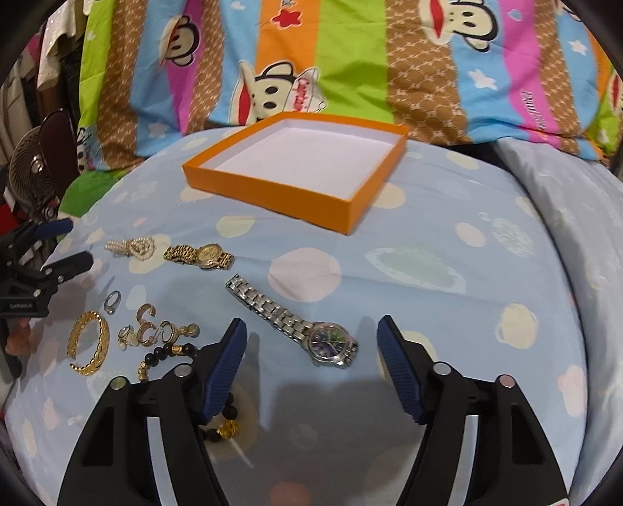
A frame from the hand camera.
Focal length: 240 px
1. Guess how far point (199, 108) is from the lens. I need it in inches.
18.6
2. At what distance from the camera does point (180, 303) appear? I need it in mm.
153
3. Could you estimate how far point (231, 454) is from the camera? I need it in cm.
8.8
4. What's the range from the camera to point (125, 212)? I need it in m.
0.251
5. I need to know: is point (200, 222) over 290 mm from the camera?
No
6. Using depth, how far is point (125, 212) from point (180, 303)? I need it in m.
0.212
